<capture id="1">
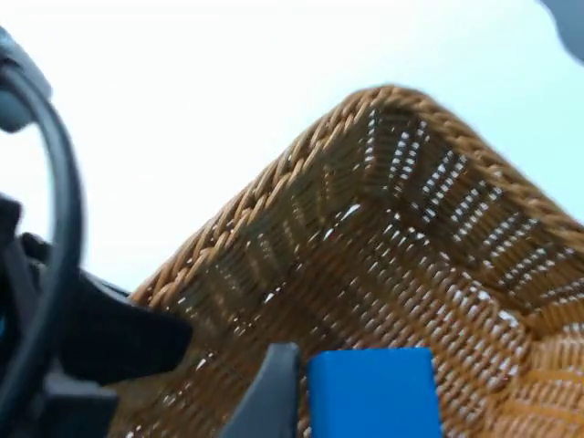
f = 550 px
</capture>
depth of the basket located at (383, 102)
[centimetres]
29.9
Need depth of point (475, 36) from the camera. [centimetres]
51.9
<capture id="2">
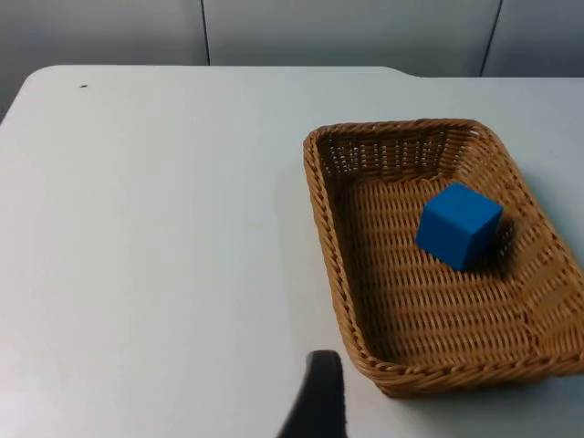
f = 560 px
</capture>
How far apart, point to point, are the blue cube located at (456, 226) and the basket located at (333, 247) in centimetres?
11.2
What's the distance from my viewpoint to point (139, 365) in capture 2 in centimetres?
46.2
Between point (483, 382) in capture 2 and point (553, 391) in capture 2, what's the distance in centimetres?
9.6
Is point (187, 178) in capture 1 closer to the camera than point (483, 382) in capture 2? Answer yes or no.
No
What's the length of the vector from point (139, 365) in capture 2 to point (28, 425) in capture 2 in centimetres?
8.9
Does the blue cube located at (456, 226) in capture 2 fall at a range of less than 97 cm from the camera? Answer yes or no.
Yes
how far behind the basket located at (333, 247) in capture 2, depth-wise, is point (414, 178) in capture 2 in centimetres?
14.1
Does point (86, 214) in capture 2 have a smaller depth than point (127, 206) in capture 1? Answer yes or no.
No
